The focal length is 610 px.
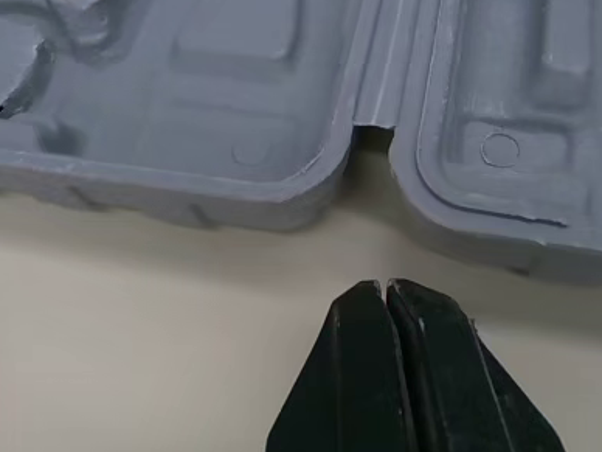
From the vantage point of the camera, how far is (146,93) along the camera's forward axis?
142 millimetres

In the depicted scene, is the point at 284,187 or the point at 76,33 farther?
the point at 76,33

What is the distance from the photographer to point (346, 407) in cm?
6.4

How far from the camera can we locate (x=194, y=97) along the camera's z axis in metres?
0.140

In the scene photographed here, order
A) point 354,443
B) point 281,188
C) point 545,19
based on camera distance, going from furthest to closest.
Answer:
point 545,19 → point 281,188 → point 354,443

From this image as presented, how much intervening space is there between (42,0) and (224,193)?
0.079 m

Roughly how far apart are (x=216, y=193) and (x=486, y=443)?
0.065 meters

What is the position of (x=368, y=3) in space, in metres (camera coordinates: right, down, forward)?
(0.014, -0.045, 0.124)

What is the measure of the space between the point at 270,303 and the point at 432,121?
0.046 metres

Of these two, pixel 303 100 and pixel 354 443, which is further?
pixel 303 100

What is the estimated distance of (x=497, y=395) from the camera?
0.214 feet

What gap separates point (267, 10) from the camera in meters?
0.149

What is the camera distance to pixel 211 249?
0.416ft

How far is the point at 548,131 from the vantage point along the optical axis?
4.66 inches

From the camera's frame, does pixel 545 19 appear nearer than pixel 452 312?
No

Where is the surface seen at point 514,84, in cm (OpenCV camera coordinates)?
(4.4, -2.9, 12.4)

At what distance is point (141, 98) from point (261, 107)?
0.028 m

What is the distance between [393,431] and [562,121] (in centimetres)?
8.3

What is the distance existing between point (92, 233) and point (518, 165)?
9.0 centimetres

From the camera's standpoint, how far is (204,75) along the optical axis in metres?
0.143

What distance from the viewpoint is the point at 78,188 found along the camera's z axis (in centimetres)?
12.0

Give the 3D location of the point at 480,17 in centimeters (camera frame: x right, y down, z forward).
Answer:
(3.9, -4.5, 13.1)

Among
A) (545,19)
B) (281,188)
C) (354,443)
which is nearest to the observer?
(354,443)
